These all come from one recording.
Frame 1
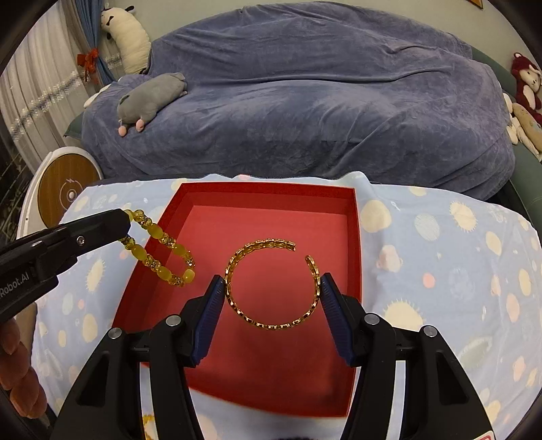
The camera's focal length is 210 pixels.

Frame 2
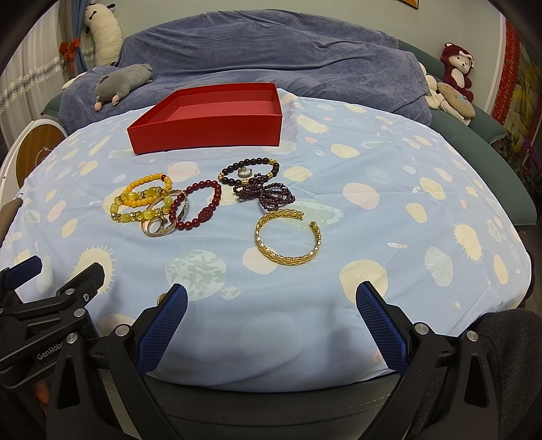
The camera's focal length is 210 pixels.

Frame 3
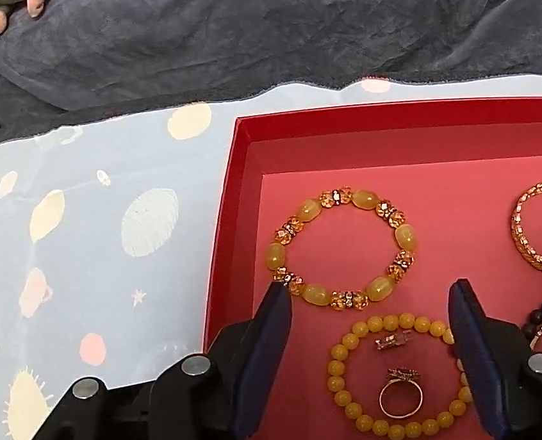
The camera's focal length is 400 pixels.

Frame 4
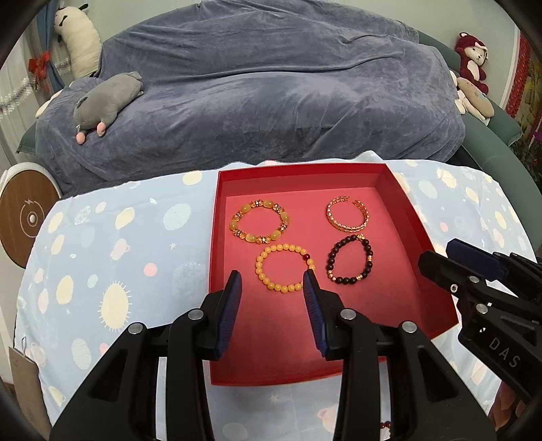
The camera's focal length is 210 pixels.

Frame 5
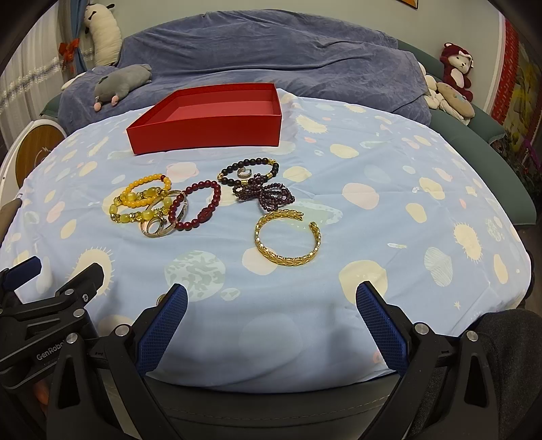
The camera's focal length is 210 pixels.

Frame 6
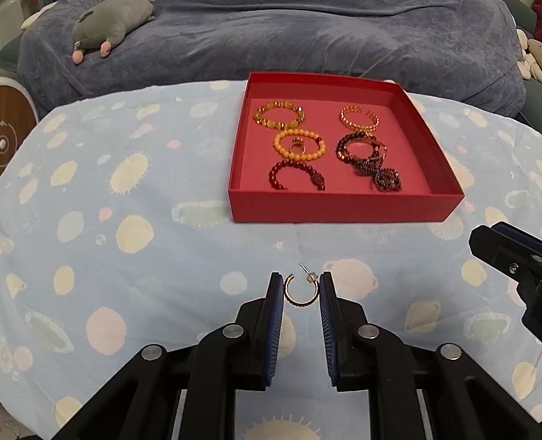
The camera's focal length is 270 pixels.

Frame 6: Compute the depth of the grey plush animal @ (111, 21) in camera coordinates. about 656 mm
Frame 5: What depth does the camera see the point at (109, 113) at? about 737 mm
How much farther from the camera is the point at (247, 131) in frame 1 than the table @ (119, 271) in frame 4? 456 mm
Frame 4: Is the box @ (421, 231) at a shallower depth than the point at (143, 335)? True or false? false
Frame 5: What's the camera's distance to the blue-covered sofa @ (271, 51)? about 941 mm
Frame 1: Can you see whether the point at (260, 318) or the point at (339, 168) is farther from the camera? the point at (339, 168)
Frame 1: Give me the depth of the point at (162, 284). about 239 mm
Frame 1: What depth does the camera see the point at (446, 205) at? about 259 mm
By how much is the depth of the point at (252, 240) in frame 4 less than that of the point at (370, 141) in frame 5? 82 mm
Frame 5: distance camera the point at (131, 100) about 749 mm
